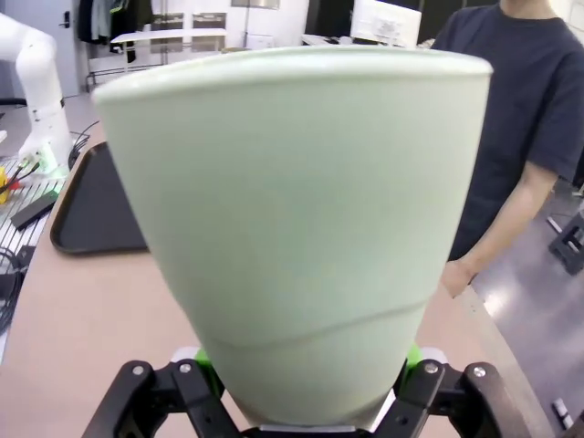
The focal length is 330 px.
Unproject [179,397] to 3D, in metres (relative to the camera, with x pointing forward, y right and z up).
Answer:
(0.089, -0.036, -0.054)

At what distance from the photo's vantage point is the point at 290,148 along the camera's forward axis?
0.04 m

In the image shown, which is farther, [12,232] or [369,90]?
[12,232]

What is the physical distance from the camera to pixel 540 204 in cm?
51.3

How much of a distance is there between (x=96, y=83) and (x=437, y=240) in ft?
14.80

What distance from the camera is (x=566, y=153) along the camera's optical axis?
0.40m

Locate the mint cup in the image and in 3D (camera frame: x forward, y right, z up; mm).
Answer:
(300, 228), at (53, 1, 0)

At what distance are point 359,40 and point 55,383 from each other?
3411 millimetres

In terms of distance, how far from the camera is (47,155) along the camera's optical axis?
72.9 cm

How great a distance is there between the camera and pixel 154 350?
1.029 feet

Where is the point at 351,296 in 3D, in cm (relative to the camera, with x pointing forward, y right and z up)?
(6.3, 1.1, -1.4)

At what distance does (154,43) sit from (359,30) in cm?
228.4

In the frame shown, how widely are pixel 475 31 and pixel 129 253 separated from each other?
75.8 cm

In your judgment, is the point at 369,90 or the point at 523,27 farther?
the point at 523,27

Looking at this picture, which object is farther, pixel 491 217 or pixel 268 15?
pixel 268 15

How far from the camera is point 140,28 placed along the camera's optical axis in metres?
2.85

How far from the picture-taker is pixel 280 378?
7.8cm

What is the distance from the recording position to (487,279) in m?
1.73
